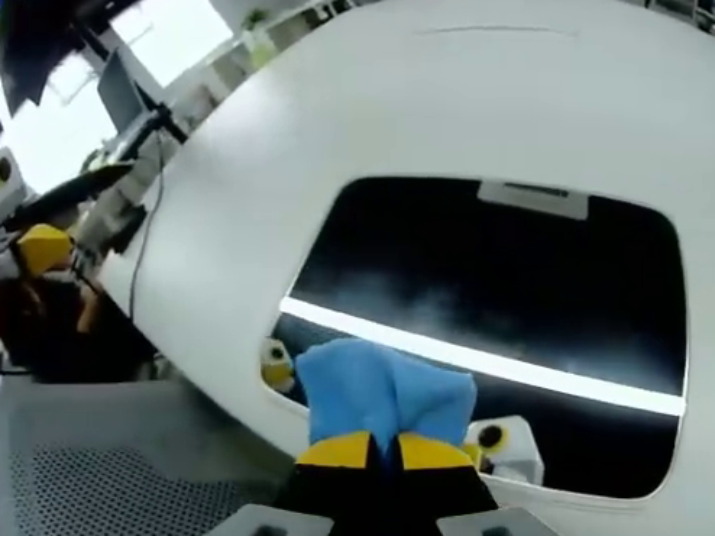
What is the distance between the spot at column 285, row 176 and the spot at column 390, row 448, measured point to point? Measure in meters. 0.253 meters.
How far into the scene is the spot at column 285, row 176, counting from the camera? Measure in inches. 11.0 inches.
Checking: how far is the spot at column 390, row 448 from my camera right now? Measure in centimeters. 9.3 centimeters.
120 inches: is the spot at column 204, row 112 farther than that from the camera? Yes.
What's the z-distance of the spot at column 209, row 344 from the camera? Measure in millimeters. 207 millimeters.
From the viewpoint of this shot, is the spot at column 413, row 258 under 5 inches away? No.
